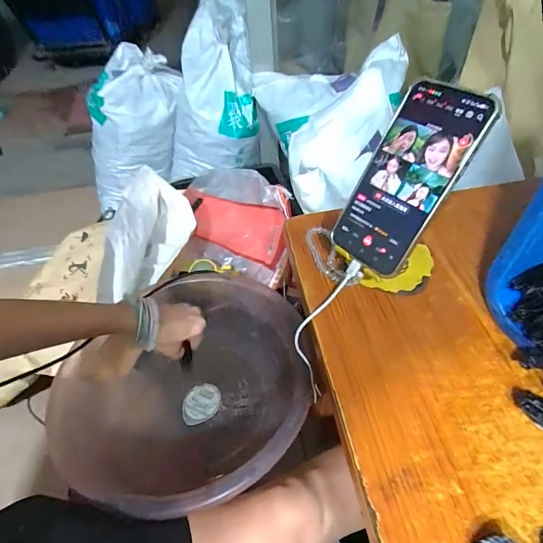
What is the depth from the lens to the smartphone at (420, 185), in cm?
32.9
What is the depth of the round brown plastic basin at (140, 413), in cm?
55.2
